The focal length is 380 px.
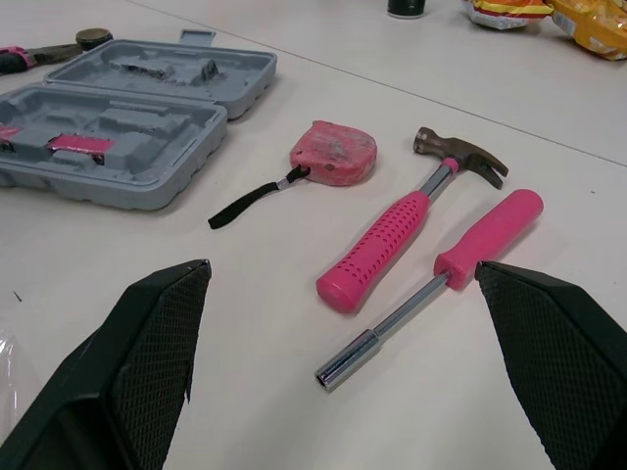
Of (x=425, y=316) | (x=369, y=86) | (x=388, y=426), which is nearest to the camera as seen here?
(x=388, y=426)

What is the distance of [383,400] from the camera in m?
0.157

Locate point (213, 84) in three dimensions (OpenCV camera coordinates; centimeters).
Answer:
(-9.8, -14.7, 37.6)

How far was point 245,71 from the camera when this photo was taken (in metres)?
0.400

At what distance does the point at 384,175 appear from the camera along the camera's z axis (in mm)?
271

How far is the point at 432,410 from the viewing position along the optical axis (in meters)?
0.153

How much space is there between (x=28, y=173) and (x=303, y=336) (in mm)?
211

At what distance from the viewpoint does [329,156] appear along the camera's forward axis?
265mm

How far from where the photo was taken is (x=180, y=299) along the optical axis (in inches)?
3.16

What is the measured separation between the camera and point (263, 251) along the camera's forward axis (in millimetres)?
219

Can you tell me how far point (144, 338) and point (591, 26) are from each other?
55.9cm

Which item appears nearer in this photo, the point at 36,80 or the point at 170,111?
the point at 170,111

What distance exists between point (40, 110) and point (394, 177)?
12.20 inches

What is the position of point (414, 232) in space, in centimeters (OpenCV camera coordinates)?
(6.0, -0.1, 22.6)

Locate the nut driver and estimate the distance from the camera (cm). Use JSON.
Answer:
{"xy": [460, 263], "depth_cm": 19.1}

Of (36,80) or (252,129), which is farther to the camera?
(36,80)

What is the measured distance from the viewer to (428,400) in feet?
0.512

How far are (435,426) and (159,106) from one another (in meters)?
0.313
